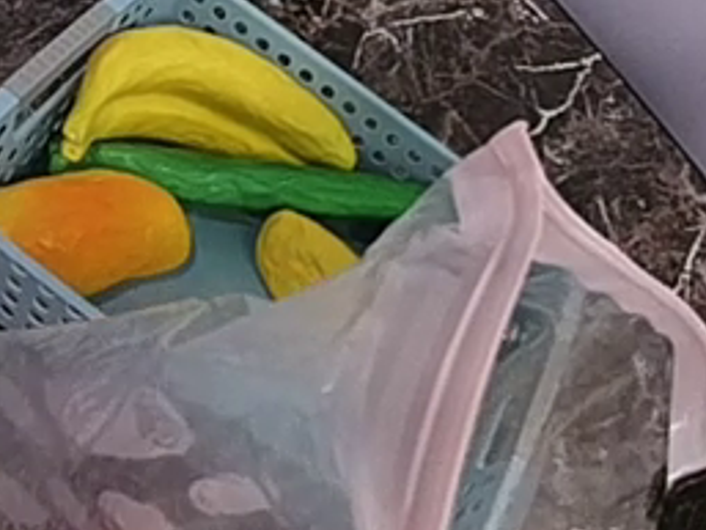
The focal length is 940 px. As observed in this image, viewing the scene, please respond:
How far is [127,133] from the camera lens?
1.604 ft

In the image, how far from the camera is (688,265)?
2.317 ft

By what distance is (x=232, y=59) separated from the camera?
48.3 cm

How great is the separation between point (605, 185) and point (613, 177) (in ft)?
0.051

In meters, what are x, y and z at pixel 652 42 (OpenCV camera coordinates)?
(0.282, -0.206, 0.837)

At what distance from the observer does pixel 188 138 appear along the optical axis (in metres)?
0.509

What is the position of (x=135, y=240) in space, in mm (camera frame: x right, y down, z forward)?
(-104, -11, 443)

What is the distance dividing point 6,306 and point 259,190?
148mm

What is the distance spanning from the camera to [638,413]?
0.592 feet

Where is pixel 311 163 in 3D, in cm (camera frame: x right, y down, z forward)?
(-2.3, -5.6, 51.9)

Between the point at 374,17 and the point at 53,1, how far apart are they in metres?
0.243

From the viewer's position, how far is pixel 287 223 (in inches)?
19.24

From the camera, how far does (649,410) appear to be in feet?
0.593

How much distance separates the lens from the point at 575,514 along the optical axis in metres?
0.186

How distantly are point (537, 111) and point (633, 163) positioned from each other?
0.097 m

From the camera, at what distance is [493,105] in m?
0.691
